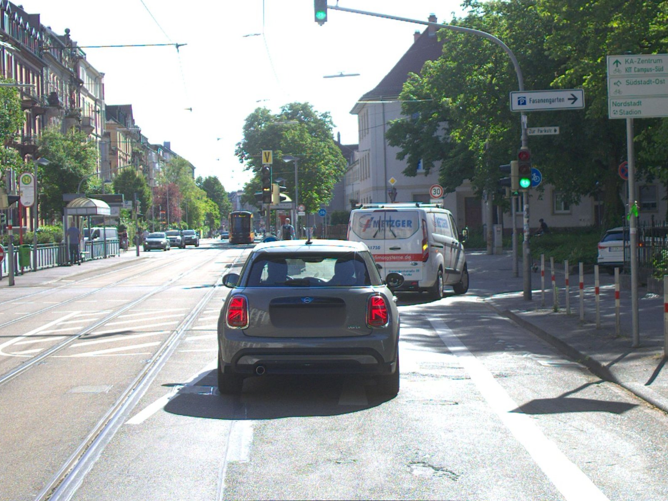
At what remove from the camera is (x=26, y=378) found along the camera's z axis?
14276 mm

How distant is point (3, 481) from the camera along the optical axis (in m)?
8.44

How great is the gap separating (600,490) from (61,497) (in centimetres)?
312

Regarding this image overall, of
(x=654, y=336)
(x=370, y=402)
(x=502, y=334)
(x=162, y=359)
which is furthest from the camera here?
(x=502, y=334)

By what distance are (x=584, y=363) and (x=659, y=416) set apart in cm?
456

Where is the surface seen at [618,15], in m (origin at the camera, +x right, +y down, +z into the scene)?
(7.74, -6.34, 38.86)

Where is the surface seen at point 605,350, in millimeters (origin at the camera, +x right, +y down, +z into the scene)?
(3248, 1183, 17102)

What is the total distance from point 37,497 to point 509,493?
2.67 m

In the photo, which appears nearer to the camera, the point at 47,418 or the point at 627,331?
the point at 47,418

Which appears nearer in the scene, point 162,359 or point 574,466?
point 574,466

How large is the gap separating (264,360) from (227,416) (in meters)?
1.02

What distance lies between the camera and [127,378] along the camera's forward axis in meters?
14.1

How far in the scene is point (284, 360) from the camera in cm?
1251

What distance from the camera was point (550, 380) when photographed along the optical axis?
47.6ft

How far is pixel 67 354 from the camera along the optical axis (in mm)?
16931

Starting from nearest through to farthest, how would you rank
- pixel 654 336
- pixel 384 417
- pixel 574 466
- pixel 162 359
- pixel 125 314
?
pixel 574 466
pixel 384 417
pixel 162 359
pixel 654 336
pixel 125 314

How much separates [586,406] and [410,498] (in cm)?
467

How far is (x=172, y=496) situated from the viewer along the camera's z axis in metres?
7.94

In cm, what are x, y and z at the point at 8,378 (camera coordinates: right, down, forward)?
(-329, 128, 1444)

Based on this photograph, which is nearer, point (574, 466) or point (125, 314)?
point (574, 466)

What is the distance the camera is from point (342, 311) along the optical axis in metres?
12.6

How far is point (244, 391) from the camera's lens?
12965 mm

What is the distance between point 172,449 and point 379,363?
125 inches
